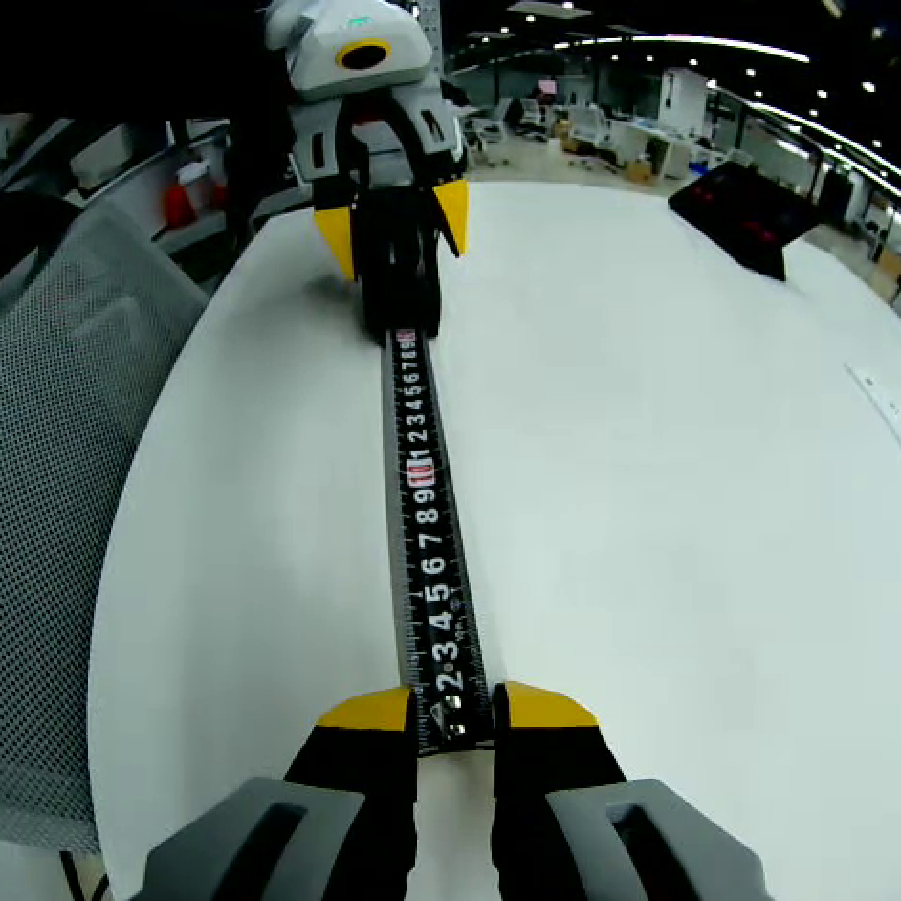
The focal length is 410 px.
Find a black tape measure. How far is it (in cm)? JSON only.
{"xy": [439, 636], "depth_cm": 12.3}
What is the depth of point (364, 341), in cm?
22.9
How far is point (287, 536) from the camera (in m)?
0.159
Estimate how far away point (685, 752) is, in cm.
10.6
